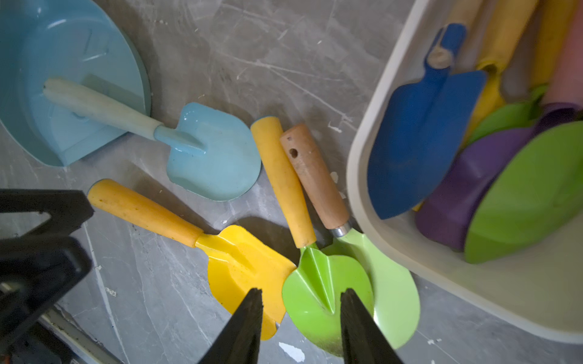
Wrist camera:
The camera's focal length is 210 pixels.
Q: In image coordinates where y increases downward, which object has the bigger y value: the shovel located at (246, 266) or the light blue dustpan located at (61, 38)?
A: the shovel
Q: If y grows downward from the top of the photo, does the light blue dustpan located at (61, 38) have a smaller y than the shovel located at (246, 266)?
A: yes
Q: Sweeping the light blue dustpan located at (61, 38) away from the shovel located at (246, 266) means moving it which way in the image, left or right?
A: left
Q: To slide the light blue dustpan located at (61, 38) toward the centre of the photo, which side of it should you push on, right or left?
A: left
